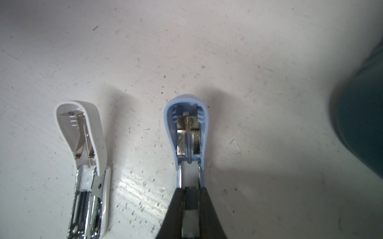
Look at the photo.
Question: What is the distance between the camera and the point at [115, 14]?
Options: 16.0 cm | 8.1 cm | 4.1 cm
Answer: 16.0 cm

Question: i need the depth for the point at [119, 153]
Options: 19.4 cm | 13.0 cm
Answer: 13.0 cm

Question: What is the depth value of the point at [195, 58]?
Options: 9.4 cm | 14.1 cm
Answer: 14.1 cm

